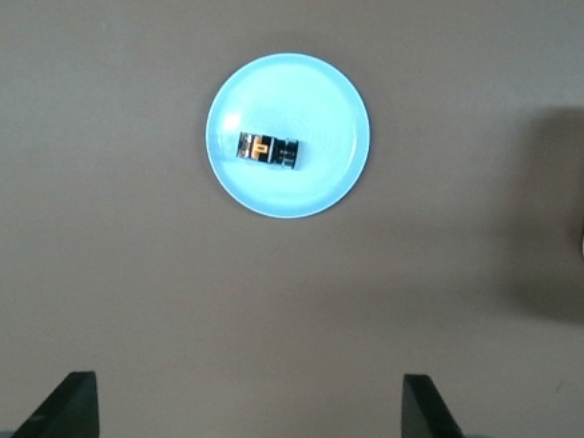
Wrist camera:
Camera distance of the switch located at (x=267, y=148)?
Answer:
566 mm.
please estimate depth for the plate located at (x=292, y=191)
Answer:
608 mm.
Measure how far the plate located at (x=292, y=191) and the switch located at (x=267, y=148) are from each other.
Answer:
67 mm.
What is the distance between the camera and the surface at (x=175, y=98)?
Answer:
597 mm.
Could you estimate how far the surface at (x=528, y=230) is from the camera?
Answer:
624 mm.
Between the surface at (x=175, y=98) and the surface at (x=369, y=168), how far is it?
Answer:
241 mm.
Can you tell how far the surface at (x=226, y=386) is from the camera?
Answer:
638 mm.
